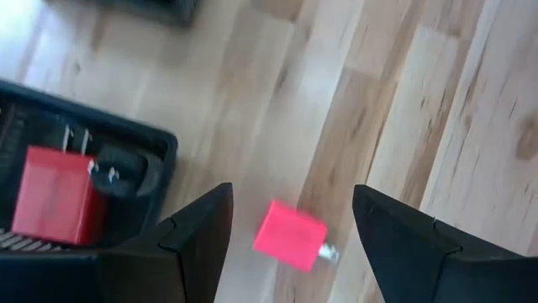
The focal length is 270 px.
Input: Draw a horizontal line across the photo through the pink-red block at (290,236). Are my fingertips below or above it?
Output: Above.
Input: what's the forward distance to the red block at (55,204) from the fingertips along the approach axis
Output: Approx. 5.2 cm.
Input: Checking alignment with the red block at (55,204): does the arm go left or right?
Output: Left.
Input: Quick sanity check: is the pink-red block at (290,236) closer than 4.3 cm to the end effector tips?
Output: No.
